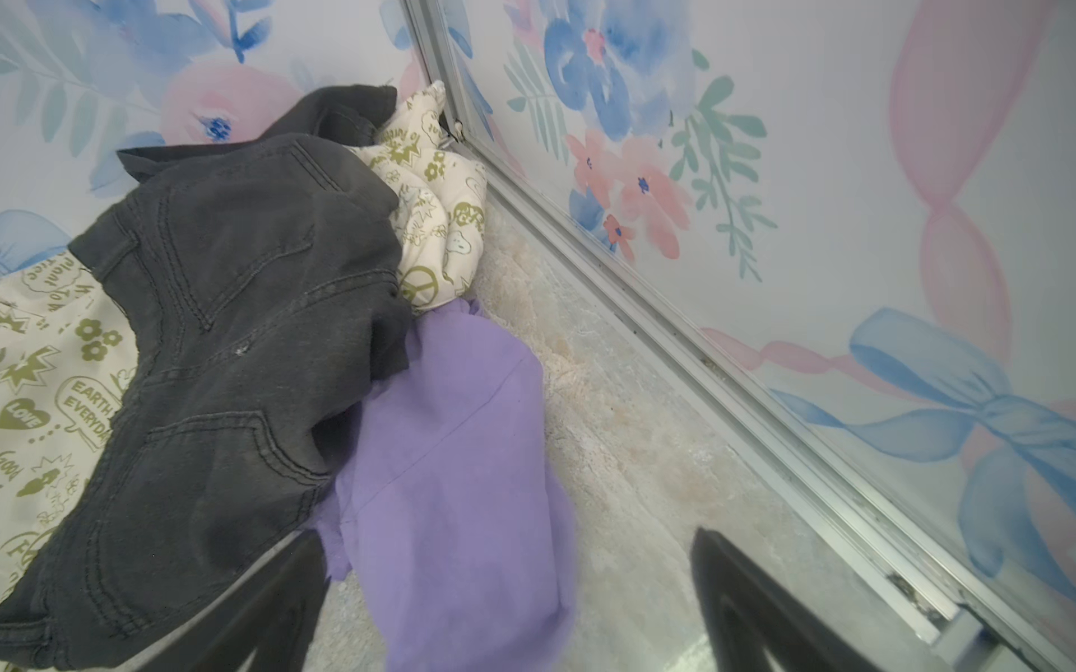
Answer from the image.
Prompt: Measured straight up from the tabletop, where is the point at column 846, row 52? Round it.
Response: Measured up from the tabletop, the point at column 846, row 52 is at 18 cm.

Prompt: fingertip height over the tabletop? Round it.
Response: The tool tip's height over the tabletop is 18 cm.

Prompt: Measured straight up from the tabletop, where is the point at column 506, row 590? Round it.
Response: The point at column 506, row 590 is 5 cm above the tabletop.

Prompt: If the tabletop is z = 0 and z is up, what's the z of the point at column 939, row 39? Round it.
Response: Measured up from the tabletop, the point at column 939, row 39 is at 19 cm.

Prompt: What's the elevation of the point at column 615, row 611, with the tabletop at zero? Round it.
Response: Measured up from the tabletop, the point at column 615, row 611 is at 0 cm.

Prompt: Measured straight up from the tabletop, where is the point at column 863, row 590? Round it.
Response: Relative to the tabletop, the height of the point at column 863, row 590 is 0 cm.

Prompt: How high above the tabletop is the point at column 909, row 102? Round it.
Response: The point at column 909, row 102 is 17 cm above the tabletop.

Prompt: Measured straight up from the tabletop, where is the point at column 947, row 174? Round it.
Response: Relative to the tabletop, the height of the point at column 947, row 174 is 15 cm.

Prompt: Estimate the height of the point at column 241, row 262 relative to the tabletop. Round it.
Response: Relative to the tabletop, the height of the point at column 241, row 262 is 10 cm.

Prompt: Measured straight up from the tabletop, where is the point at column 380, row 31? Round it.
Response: The point at column 380, row 31 is 9 cm above the tabletop.

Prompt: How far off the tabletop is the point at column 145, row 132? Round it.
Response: Relative to the tabletop, the height of the point at column 145, row 132 is 10 cm.

